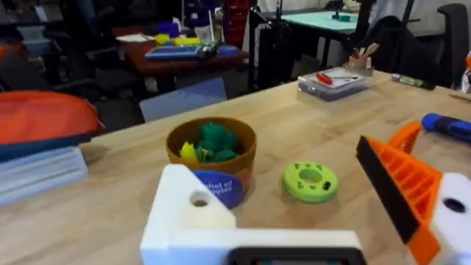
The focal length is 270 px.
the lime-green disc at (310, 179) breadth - 85 millimetres.
